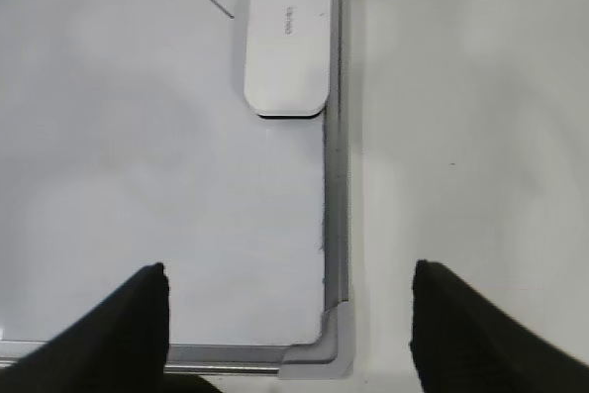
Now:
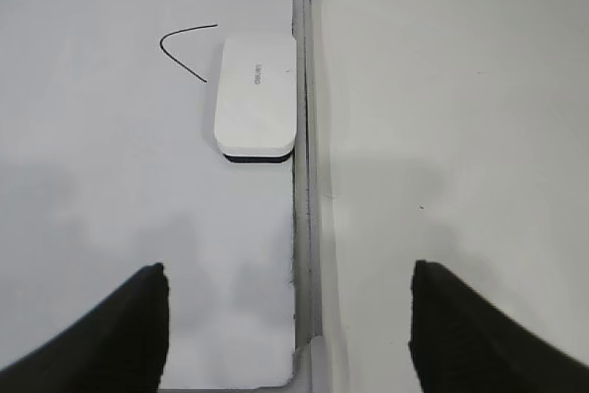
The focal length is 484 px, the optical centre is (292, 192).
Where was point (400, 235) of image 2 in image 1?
[427, 199]
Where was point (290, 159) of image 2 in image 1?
[321, 115]
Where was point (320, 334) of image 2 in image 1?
[346, 299]
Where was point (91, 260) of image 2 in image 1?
[137, 222]
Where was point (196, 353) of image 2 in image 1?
[236, 313]
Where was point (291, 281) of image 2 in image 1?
[321, 247]
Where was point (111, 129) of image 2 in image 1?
[141, 79]
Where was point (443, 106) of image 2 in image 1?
[488, 48]
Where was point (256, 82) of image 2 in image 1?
[287, 32]
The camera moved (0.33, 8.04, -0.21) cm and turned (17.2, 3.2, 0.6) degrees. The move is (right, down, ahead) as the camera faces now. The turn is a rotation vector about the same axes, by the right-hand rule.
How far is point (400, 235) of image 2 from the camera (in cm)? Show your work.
Same point in image 1: (427, 199)
Lens distortion: small
Corrected for the turn = (427, 199) rotated by (-17.2, -3.2, -0.6) degrees = (405, 347)
Parallax in y = 347 - 235 = 112 px
Pixels from centre = 347 - 192 = 155 px
Depth = (focal length * move down - pixels from centre * move ahead) / parallax = (484 * 8.04 - 155 * (-0.21)) / 112 = (3891.36 - (-32.55)) / 112 = 3923.91 / 112 = 35.0 cm
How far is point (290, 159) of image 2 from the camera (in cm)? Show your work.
Same point in image 1: (321, 115)
Lens distortion: small
Corrected for the turn = (321, 115) rotated by (-17.2, -3.2, -0.6) degrees = (294, 261)
Parallax in y = 261 - 159 = 102 px
Pixels from centre = 261 - 192 = 69 px
Depth = (focal length * move down - pixels from centre * move ahead) / parallax = (484 * 8.04 - 69 * (-0.21)) / 102 = (3891.36 - (-14.49)) / 102 = 3905.85 / 102 = 38.3 cm
